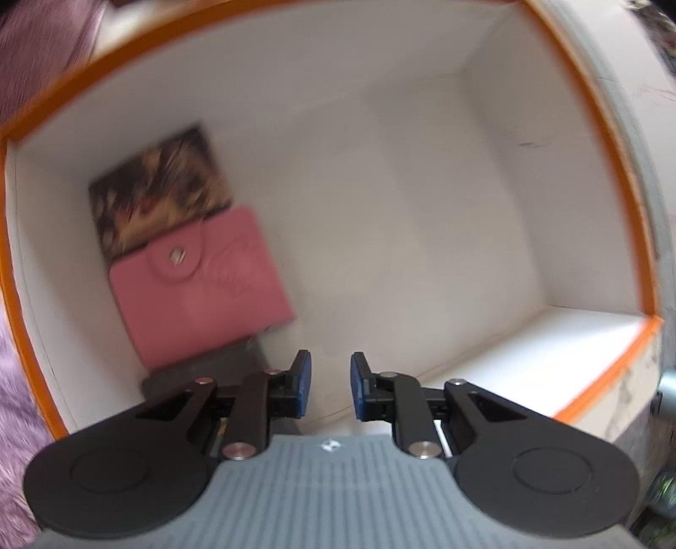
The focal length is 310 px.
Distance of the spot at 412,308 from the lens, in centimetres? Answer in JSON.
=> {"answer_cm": 21.7}
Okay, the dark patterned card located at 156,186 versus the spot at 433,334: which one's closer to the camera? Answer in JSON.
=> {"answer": "dark patterned card located at 156,186"}
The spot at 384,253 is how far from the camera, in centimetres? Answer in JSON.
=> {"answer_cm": 21.4}
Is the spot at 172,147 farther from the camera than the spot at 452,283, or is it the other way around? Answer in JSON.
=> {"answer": "spot at 452,283"}
